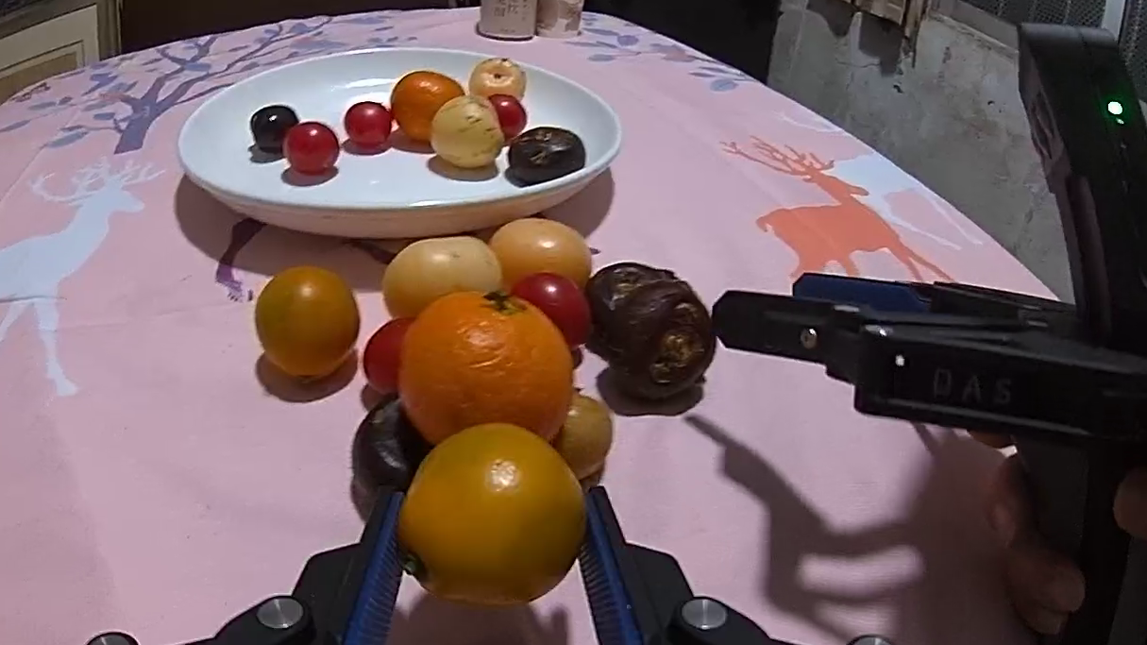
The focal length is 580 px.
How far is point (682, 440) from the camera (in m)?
0.19
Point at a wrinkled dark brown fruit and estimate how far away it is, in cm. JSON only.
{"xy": [650, 330], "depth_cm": 18.7}
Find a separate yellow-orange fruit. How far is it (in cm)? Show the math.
Pixel: (308, 321)
Edge pixels: (295, 266), (320, 380)
Apparent size = √((320 − 295)² + (380 − 266)²) = 117 px
Physical size ≈ 3.9 cm
Depth = focal length × physical size / apparent size = 580 × 3.9 / 117 = 19.3 cm
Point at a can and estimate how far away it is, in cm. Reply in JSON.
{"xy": [511, 2], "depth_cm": 56.6}
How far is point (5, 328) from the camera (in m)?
0.20
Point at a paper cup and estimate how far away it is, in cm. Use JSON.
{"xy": [561, 2], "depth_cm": 59.1}
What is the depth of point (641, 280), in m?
0.22
